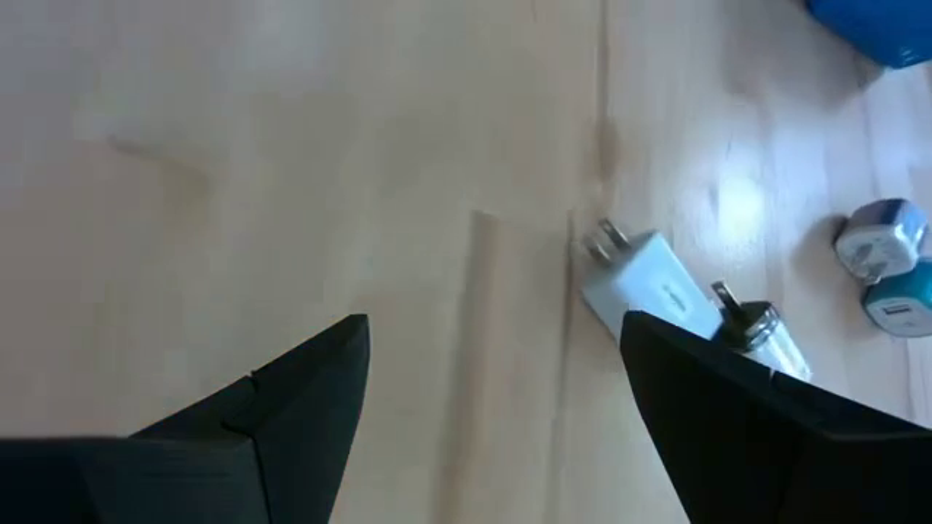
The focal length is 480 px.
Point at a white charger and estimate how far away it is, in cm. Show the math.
Location: (642, 281)
Endpoints: (602, 320), (679, 261)
Apparent size = √((679 - 602)² + (320 - 261)²) = 97 px
True size ≈ 3.9 cm
Depth = focal length · true size / apparent size = 480 · 3.9 / 97 = 19.3 cm
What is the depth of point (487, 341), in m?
0.175
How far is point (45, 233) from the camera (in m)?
0.132
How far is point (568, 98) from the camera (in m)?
0.218
